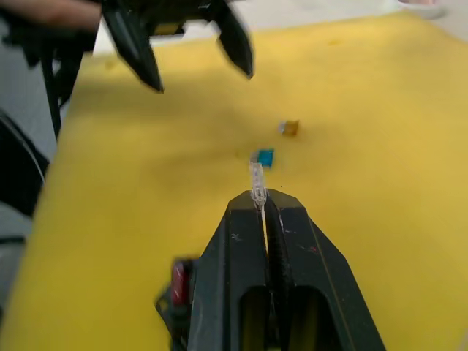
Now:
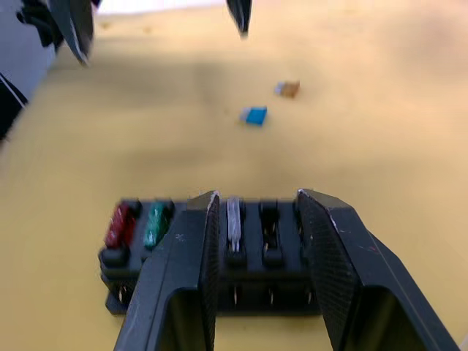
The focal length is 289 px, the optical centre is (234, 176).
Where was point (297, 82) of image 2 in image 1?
[297, 122]
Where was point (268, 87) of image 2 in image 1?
[271, 127]
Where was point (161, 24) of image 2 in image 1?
[163, 62]
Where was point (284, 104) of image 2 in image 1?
[287, 144]
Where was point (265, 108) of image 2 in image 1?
[272, 150]
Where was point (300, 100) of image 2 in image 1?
[301, 139]
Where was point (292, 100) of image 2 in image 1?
[294, 140]
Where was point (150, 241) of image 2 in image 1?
hidden
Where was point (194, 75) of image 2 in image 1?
[203, 117]
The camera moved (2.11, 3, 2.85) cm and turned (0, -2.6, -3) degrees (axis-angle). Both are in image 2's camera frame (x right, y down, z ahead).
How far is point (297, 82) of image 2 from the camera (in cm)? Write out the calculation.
Match in image 1: (297, 122)
Lens distortion: small
With the camera's turn undone = (297, 122) rotated by (0, 2.6, 3) degrees = (314, 125)
Disparity in y = 125 - 82 = 43 px
Pixels from centre = 125 - 176 = -51 px
Depth = (focal length * move down - pixels from centre * move ahead) / disparity = (289 * 3 - (-51) * 2.85) / 43 = (867 - (-145.35)) / 43 = 1012.35 / 43 = 23.5 cm
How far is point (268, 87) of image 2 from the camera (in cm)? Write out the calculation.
Match in image 1: (271, 127)
Lens distortion: small
With the camera's turn undone = (271, 127) rotated by (0, 2.6, 3) degrees = (287, 129)
Disparity in y = 129 - 87 = 42 px
Pixels from centre = 129 - 176 = -47 px
Depth = (focal length * move down - pixels from centre * move ahead) / disparity = (289 * 3 - (-47) * 2.85) / 42 = (867 - (-133.95)) / 42 = 1000.95 / 42 = 23.8 cm
